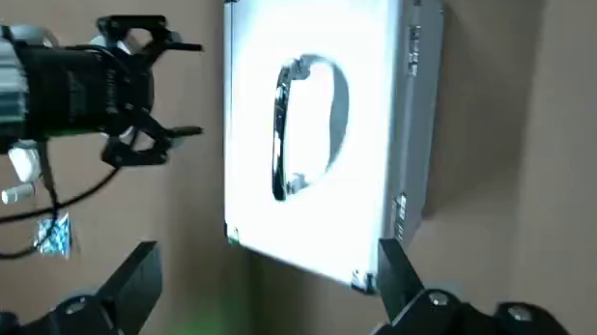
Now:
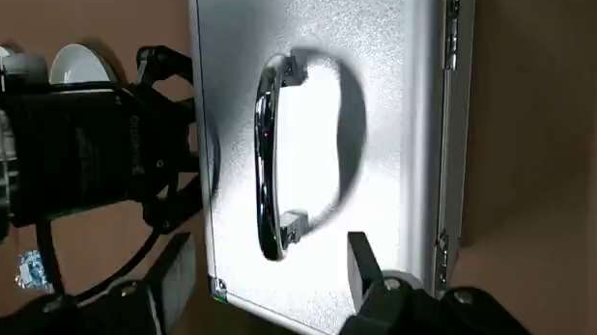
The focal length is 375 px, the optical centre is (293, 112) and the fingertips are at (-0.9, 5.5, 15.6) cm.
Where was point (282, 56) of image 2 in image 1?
[294, 59]
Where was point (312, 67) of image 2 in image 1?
[314, 68]
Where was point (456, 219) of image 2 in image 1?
[419, 189]
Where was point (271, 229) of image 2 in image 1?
[280, 180]
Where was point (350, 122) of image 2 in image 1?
[339, 109]
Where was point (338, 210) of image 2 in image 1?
[327, 174]
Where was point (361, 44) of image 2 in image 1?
[350, 55]
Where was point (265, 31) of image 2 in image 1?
[281, 40]
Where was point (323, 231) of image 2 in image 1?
[315, 187]
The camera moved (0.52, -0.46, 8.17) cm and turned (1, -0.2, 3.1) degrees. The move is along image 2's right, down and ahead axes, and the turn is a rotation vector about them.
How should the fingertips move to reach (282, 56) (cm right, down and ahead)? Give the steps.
Same point in image 1: (294, 59)
Lens distortion: small, but the point shifts too little to triangulate reliably
Depth by eye ~ 19.7 cm
Right of the camera = (x - centre x) * depth / focal length = (282 - 293) * 19.7 / 375 = -0.6 cm
Down from the camera = (y - centre y) * depth / focal length = (56 - 112) * 19.7 / 375 = -2.9 cm
Offset = (right, down, depth) - fingertips = (-0.6, -2.9, 19.7) - (-0.9, 5.5, 15.6) = (0.3, -8.4, 4.1) cm
If I closed now, would that point be between the fingertips? no
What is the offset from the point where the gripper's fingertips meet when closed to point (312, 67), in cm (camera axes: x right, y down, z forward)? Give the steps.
Same point in image 1: (314, 68)
Lens distortion: small
Corrected for the turn = (314, 68) rotated by (-1, 0.2, -3.1) degrees = (313, 74)
Disparity in y = 74 - 67 = 7 px, too small to triangulate
Depth by eye ~ 20.3 cm
Right of the camera = (x - centre x) * depth / focal length = (312 - 293) * 20.3 / 375 = 1.0 cm
Down from the camera = (y - centre y) * depth / focal length = (67 - 112) * 20.3 / 375 = -2.4 cm
Offset = (right, down, depth) - fingertips = (1.0, -2.4, 20.3) - (-0.9, 5.5, 15.6) = (1.9, -7.9, 4.7) cm
If I closed now, would that point be between the fingertips? no
